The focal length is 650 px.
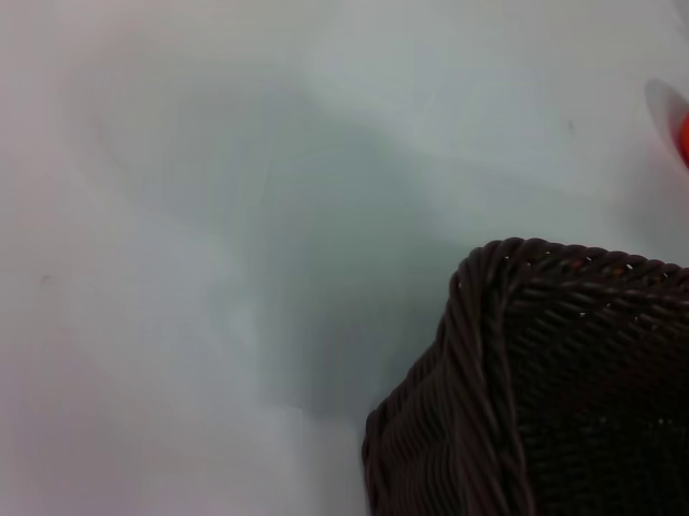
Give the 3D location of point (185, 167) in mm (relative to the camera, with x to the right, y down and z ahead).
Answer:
(-64, -39, 276)

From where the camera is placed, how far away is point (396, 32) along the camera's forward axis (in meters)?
0.388

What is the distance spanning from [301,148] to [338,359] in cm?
10.4

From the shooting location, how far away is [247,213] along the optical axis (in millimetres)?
280

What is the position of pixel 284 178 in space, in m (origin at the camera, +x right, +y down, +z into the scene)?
(-0.024, -0.037, 0.298)

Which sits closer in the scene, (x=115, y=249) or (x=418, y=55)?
(x=115, y=249)

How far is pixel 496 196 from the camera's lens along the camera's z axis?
0.364 m

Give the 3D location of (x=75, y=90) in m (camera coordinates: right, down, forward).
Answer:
(-0.106, -0.069, 0.268)

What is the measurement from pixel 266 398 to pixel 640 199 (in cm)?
30.3

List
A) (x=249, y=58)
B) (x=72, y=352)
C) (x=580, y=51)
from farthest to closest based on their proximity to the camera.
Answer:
1. (x=580, y=51)
2. (x=249, y=58)
3. (x=72, y=352)

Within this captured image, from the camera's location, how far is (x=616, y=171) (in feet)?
1.416

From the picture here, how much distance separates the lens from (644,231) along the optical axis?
41.6 cm

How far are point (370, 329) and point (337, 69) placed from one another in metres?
0.148

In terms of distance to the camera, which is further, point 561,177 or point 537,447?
point 561,177

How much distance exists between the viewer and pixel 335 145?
0.323 m

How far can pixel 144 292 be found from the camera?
0.243m

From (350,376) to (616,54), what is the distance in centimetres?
37.7

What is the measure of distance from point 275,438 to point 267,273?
0.067 m

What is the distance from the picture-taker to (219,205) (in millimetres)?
275

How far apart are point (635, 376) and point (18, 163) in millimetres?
257

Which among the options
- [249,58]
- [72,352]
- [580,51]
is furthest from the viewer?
[580,51]

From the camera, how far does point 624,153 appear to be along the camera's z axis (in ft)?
1.467

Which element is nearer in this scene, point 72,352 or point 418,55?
point 72,352
